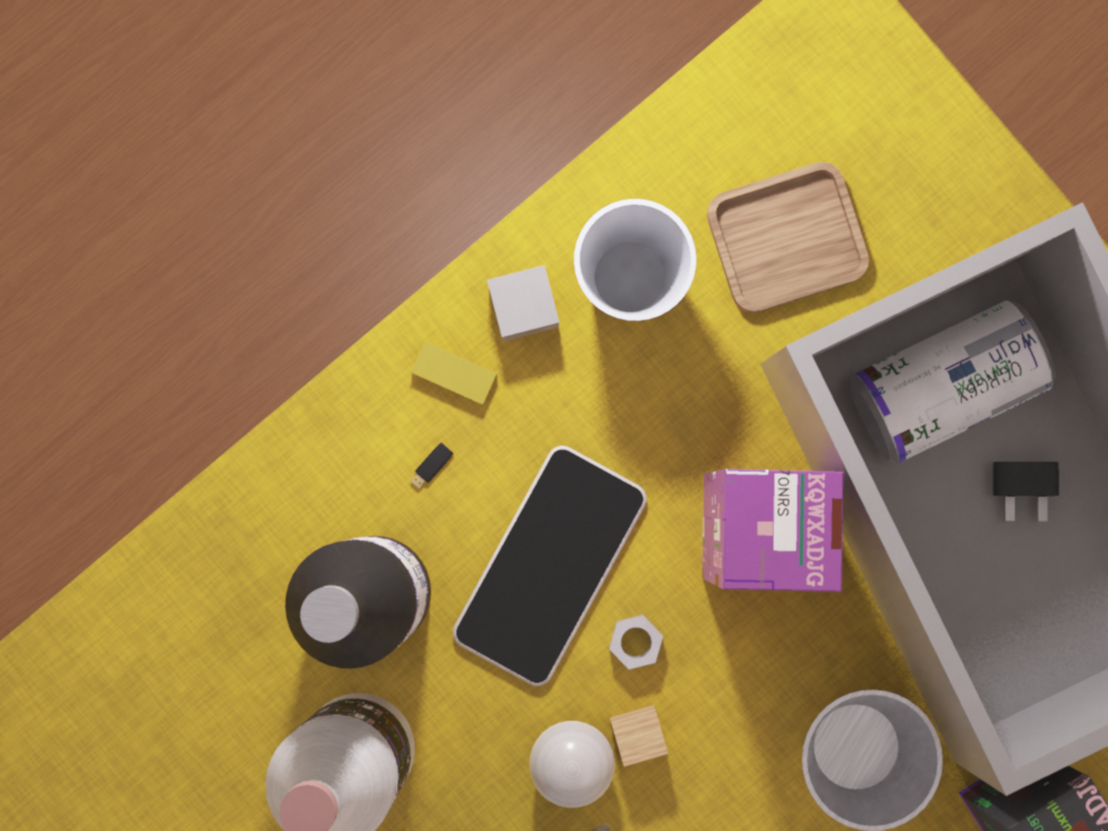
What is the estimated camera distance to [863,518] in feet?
4.359

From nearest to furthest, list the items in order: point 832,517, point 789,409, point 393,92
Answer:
point 832,517 < point 789,409 < point 393,92

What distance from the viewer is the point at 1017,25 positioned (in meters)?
2.385

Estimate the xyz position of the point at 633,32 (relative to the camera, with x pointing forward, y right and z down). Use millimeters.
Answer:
(2386, 88, -423)

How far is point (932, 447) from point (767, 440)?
0.112 m

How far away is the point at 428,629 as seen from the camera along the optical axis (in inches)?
57.74

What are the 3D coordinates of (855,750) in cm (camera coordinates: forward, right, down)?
(145.9, 20.4, 22.6)

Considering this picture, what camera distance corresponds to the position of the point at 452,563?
1468 millimetres

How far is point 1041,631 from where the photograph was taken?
4.799 ft

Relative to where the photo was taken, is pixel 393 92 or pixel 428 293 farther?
pixel 393 92

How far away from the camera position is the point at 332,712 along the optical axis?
1.330 metres

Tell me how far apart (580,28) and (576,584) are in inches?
42.28

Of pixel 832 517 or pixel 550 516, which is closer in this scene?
pixel 832 517

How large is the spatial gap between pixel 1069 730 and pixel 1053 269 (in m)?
0.296

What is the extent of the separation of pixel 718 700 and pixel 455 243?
101.4 centimetres

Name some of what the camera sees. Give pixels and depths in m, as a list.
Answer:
- can (953, 380): 1.404 m
- cube (639, 735): 1.433 m

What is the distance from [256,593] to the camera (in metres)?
1.468

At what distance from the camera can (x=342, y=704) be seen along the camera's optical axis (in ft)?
4.524
